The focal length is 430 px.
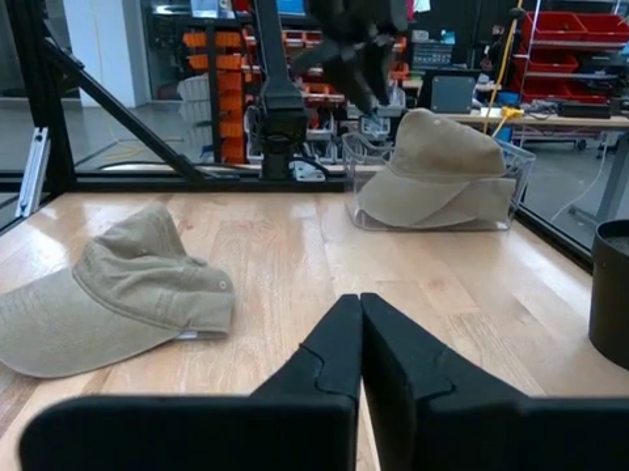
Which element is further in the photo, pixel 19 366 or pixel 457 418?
pixel 19 366

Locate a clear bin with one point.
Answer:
[510,196]

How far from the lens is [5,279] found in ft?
1.463

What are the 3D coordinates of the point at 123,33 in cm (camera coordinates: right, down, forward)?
(-192.8, -204.6, 429.5)

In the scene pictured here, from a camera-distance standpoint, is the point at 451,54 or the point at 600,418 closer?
the point at 600,418

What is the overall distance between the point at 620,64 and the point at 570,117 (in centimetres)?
188.3

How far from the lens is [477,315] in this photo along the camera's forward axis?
401 mm

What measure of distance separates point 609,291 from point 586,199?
321.4cm

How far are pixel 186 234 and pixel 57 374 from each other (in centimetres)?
27.4

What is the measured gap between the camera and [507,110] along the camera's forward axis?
2210 millimetres

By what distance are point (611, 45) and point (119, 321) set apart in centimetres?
435.2

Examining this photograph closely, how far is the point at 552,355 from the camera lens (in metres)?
0.351

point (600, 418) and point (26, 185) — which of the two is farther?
point (26, 185)

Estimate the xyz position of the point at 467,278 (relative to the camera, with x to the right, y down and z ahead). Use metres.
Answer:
(0.169, 0.047, 0.469)

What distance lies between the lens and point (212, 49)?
2264mm

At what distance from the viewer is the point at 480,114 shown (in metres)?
2.182

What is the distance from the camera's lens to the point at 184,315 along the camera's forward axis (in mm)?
350

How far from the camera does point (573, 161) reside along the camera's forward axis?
387.7 centimetres
